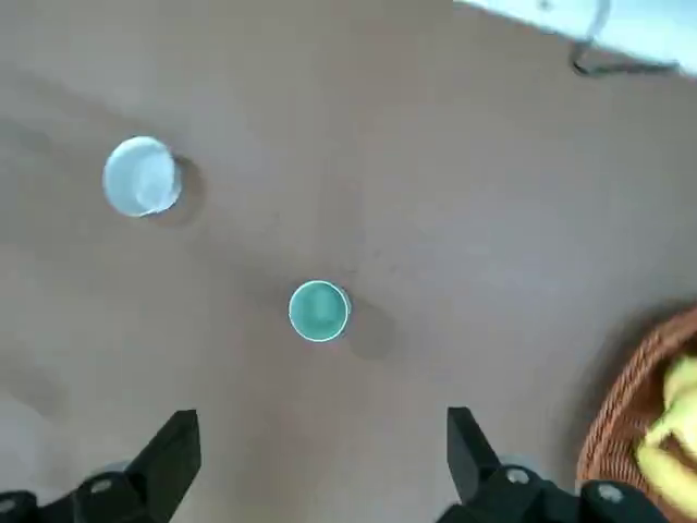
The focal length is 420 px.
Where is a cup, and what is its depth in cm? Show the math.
Pixel: (318, 309)
Opposite edges: (291, 297), (345, 324)
Size in pixels = √((345 − 291)² + (324 − 297)²) = 60 px
Real size ≈ 8.3 cm
Depth = focal length × real size / size in pixels = 420 × 8.3 / 60 = 58.1 cm
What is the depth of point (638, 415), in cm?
51.1
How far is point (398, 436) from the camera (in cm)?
58.7
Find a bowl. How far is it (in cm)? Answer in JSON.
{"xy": [142, 177], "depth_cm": 66.9}
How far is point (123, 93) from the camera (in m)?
0.699
